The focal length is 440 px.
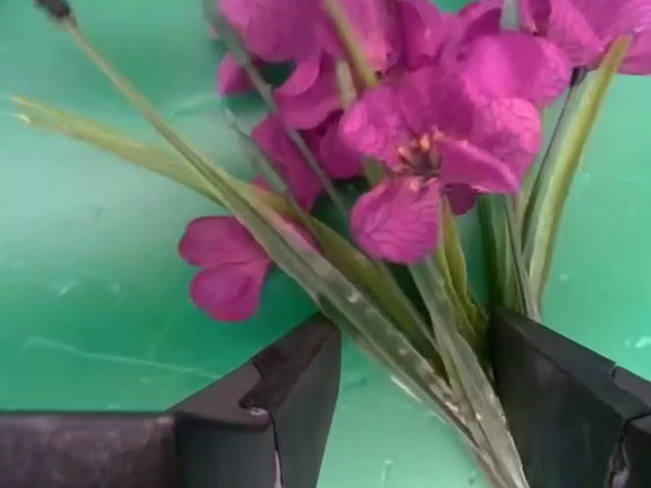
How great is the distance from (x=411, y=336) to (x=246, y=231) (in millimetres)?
45

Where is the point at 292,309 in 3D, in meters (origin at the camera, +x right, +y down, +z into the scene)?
(-0.008, 0.016, 0.110)

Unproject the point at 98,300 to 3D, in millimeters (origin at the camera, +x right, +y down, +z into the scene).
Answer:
(-53, 13, 106)

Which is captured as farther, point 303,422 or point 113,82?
point 113,82

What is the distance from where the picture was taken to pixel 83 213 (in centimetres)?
10.5

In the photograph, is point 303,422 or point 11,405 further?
point 11,405

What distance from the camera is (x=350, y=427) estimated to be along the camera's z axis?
0.113m

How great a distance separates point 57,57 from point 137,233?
1.62 inches

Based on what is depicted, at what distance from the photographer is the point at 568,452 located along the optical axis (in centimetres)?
6.3

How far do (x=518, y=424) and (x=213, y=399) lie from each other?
0.057 meters

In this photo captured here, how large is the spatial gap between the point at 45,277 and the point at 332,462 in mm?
83

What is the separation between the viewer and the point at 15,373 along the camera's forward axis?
106 mm

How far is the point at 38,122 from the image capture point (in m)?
0.101

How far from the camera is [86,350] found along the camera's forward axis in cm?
10.7

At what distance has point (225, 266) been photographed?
0.334 feet

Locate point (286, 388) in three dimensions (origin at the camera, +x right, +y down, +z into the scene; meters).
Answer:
(-0.006, 0.022, 0.066)

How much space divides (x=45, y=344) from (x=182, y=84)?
68mm

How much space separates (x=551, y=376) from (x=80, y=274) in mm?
101

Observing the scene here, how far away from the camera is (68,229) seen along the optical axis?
104 mm

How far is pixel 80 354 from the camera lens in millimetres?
107

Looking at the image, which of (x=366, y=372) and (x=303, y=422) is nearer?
(x=303, y=422)
